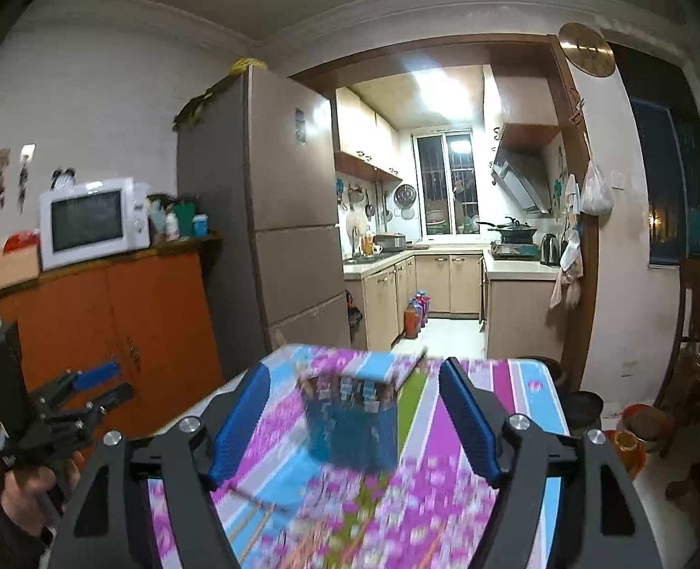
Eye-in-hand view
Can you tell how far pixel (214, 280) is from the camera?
Roughly 115 cm
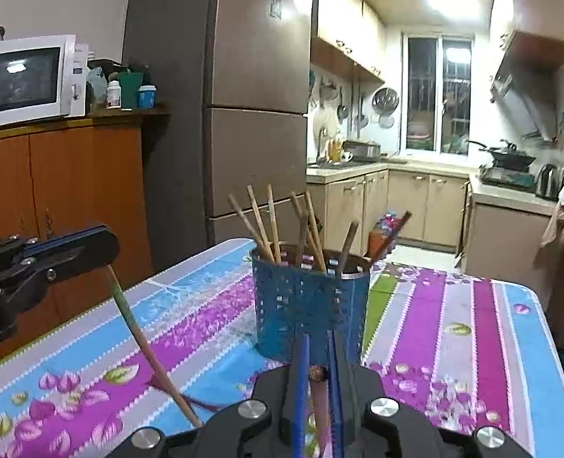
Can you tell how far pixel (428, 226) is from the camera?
Roughly 301 cm
